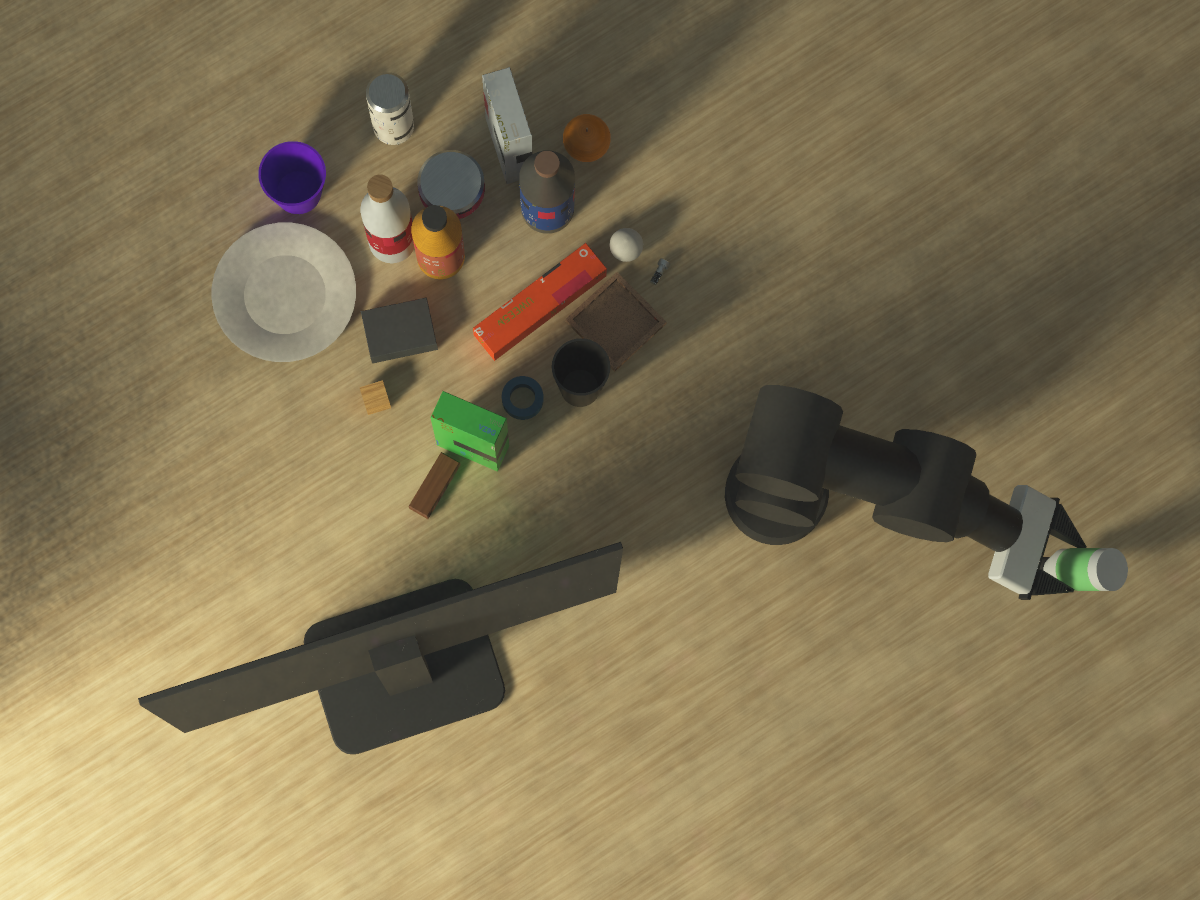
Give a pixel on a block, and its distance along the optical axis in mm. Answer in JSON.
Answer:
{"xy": [375, 397], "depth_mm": 3187}

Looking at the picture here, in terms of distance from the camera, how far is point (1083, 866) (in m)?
3.117

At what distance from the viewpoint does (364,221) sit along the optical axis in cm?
311.9

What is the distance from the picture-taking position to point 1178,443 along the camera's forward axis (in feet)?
10.576

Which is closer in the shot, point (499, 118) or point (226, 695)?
point (226, 695)

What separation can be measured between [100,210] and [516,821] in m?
0.940

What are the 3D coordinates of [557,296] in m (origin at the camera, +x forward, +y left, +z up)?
(3.208, 0.053, 0.193)

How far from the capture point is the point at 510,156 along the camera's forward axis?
3.170 m

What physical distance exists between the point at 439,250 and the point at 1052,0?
2.901 ft

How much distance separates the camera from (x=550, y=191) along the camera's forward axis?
3.121 metres

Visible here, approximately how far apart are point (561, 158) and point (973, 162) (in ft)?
1.812

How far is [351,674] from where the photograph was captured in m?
3.034

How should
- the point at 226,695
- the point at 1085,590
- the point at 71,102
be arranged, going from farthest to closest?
the point at 71,102
the point at 1085,590
the point at 226,695

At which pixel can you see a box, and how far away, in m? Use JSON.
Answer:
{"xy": [506, 122], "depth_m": 3.118}

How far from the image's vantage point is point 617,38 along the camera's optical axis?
331.8 cm

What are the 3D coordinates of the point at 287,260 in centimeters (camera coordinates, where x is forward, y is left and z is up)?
(324.7, 39.7, 24.1)

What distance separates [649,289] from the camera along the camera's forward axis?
3252 millimetres

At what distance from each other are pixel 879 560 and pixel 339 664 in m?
0.708
